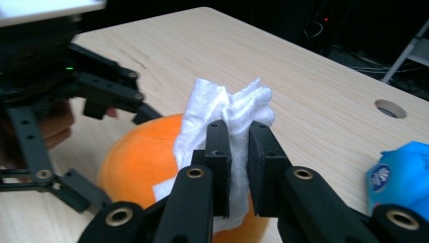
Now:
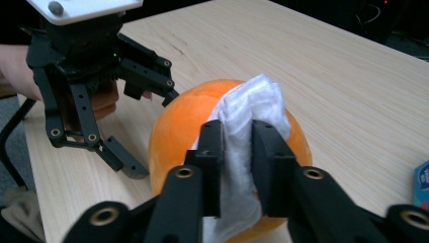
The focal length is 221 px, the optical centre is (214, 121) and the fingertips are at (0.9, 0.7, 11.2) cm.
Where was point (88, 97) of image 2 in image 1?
[36, 123]
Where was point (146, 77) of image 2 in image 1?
[110, 92]
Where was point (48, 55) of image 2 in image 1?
out of view
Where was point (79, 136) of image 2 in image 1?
[24, 175]
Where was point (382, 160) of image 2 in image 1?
[340, 166]
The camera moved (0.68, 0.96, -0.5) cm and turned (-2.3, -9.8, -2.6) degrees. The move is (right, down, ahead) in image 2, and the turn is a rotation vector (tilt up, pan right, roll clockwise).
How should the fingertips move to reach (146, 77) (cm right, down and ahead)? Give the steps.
Match in image 1: (110, 92)
Lens distortion: small
With the camera's turn undone = (110, 92) rotated by (2.3, 9.8, 2.6) degrees = (154, 81)
Parallax in x = 154 - 146 = 8 px, too small to triangulate
Depth: about 19.3 cm
Right of the camera = (x - centre x) * depth / focal length = (146 - 214) * 19.3 / 221 = -5.9 cm
Down from the camera = (y - centre y) * depth / focal length = (77 - 121) * 19.3 / 221 = -3.8 cm
Offset = (right, down, depth) - fingertips = (-5.9, -3.8, 19.3) - (0.9, 0.7, 11.2) = (-6.8, -4.5, 8.1) cm
If I closed now, would that point be between the fingertips? no
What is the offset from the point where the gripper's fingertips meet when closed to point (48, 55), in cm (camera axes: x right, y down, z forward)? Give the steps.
Match in image 1: out of view, so can't triangulate
Depth: about 16.4 cm
Right of the camera: about -12.5 cm
Down from the camera: about -5.0 cm
Offset = (right, down, depth) - fingertips = (-12.5, -5.0, 16.4) - (0.9, 0.7, 11.2) = (-13.4, -5.7, 5.2) cm
If I closed now, would that point be between the fingertips? no
